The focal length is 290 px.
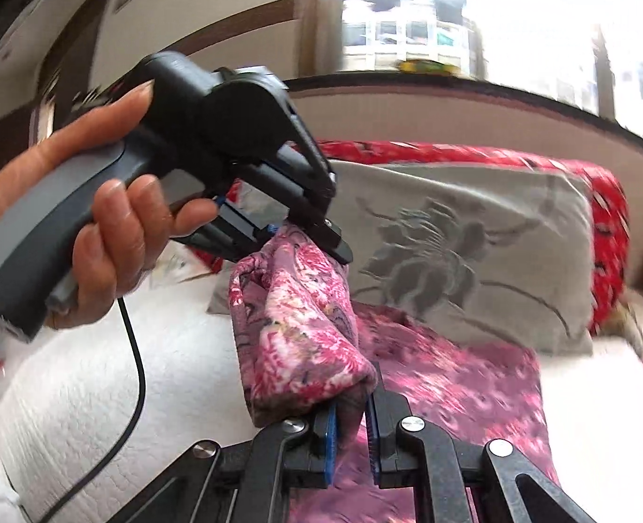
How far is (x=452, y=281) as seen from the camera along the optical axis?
332 mm

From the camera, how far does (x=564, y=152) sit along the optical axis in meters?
0.506

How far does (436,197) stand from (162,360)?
0.409m

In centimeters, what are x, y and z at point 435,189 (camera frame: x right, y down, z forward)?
(14.6, -9.7, 34.9)

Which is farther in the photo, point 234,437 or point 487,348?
point 487,348

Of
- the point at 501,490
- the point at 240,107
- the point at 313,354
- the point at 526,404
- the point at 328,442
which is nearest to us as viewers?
the point at 501,490

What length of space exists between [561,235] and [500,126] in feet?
1.379

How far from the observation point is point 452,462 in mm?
53

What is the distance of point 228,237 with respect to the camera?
19.3 cm

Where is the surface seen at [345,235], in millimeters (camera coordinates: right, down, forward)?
(31, -34, 382)

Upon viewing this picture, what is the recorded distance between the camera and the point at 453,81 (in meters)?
0.558

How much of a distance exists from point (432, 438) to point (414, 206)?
1.094ft

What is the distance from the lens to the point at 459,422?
7.88 inches

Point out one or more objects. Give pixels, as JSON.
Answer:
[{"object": "red floral quilt", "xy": [606, 235]}, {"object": "white quilted bedspread", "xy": [83, 394]}]

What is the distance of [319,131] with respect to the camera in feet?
2.307

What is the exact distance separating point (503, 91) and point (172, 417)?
2.895 feet

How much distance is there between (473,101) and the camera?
561mm

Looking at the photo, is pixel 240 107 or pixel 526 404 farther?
pixel 526 404
